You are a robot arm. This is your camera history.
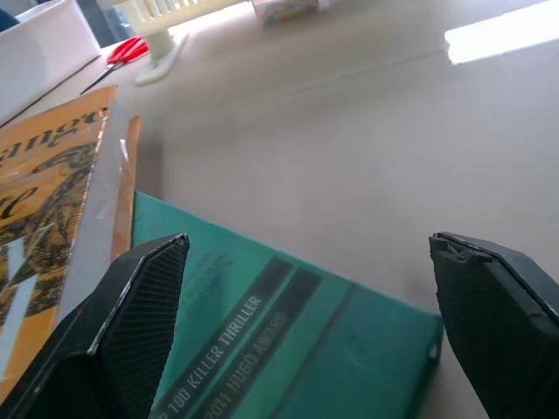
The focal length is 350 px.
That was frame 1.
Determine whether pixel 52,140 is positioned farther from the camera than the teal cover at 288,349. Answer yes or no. yes
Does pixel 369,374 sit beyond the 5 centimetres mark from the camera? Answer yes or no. yes
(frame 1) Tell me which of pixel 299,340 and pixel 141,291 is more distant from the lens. pixel 299,340
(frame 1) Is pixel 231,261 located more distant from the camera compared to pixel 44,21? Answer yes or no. no
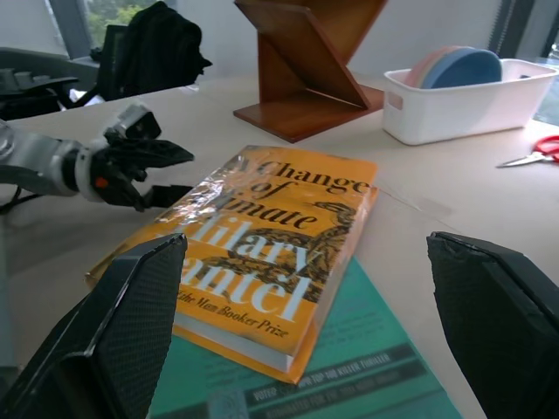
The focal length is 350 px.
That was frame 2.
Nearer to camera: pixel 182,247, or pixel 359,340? pixel 182,247
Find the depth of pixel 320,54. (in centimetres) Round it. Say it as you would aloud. fifty centimetres
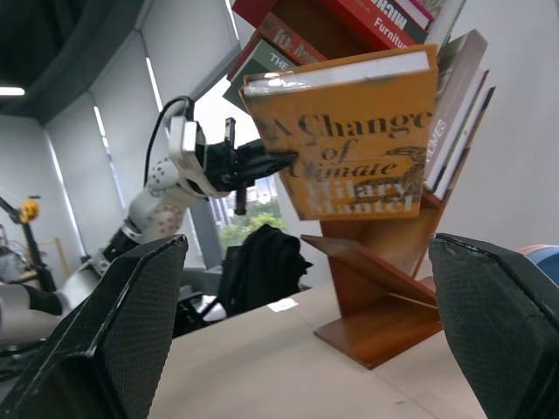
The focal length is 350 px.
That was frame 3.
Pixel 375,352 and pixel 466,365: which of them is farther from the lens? pixel 375,352
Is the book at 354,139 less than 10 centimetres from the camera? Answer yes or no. no
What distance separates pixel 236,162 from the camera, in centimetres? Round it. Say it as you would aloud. thirty-eight centimetres
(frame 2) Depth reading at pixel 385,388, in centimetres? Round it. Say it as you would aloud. twenty-one centimetres
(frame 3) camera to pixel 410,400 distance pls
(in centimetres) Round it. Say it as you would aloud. thirty-six centimetres
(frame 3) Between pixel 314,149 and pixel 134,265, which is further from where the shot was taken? pixel 314,149
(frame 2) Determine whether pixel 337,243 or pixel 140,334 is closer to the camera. pixel 140,334
